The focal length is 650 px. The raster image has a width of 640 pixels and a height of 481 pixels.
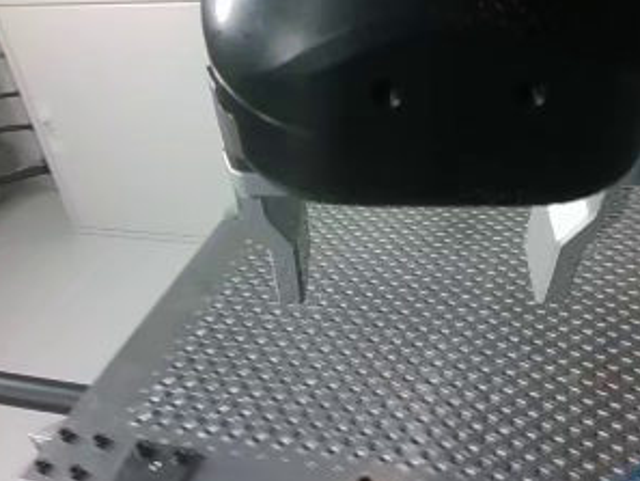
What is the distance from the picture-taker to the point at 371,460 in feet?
1.546

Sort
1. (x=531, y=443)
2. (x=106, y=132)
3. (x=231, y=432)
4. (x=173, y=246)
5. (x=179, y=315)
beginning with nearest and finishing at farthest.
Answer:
(x=531, y=443) < (x=231, y=432) < (x=179, y=315) < (x=106, y=132) < (x=173, y=246)

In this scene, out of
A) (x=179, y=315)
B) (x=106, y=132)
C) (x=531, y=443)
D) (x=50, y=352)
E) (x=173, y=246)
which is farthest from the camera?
(x=173, y=246)

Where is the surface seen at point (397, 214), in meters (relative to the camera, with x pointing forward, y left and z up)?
(0.739, -0.088, 0.029)

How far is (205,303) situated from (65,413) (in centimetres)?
15.5

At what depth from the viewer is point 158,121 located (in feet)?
5.826

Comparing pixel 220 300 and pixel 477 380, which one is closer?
pixel 477 380

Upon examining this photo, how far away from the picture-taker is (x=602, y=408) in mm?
481

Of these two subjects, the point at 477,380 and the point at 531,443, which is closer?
the point at 531,443

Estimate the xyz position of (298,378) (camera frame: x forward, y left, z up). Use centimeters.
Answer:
(54.7, 1.8, -11.5)

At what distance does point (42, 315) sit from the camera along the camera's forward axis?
1819 mm

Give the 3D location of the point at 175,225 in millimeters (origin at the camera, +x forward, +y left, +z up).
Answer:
(1983, 426, 44)

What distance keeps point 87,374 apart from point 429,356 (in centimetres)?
126.5

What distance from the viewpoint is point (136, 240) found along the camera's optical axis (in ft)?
6.799

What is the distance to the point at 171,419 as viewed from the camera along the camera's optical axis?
52.9cm

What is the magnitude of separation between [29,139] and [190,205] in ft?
2.421

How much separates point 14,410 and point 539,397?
1409mm

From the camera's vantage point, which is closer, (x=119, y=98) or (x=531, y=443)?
(x=531, y=443)

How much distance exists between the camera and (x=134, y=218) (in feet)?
6.607

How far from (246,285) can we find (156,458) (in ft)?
0.692

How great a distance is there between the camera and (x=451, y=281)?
62.8cm

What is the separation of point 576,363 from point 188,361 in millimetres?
331

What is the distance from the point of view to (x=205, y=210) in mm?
1916
